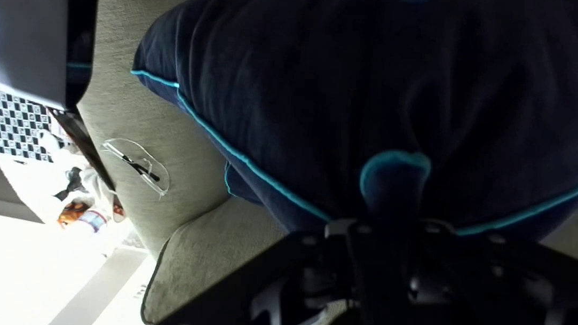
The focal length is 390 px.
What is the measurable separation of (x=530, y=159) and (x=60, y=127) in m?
0.962

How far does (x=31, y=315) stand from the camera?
115.7cm

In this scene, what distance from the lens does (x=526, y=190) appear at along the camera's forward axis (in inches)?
6.15

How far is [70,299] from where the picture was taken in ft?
3.867

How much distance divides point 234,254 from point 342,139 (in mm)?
590

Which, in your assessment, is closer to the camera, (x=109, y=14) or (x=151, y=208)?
(x=109, y=14)

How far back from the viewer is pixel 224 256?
71.7cm

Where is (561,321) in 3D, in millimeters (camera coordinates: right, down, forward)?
(71, 42, 99)

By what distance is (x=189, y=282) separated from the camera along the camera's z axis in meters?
0.724

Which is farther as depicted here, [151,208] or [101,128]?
[151,208]

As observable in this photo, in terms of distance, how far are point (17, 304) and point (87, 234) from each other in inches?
17.14

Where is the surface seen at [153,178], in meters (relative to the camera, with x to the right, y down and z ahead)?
(-0.253, 0.030, 0.744)

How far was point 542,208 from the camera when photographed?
15.6 cm

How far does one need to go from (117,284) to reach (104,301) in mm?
56

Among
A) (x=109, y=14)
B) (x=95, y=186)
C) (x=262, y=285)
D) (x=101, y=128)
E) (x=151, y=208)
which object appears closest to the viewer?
(x=262, y=285)

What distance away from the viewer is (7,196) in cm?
149.1

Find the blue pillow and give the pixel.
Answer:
[305, 96]

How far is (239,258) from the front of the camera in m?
0.708
